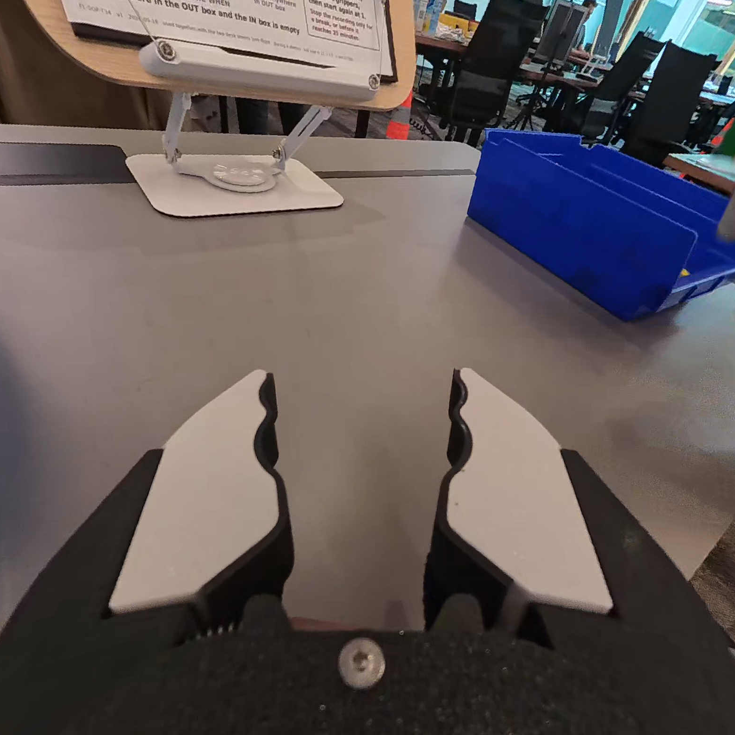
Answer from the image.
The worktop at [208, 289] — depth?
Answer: 32.4 cm.
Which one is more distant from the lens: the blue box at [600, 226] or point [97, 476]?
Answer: The blue box at [600, 226], I'd say.
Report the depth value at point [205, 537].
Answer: 6.7 cm from the camera.
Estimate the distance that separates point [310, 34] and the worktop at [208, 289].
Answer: Around 25.3 cm, point to point.
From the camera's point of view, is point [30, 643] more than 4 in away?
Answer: No.
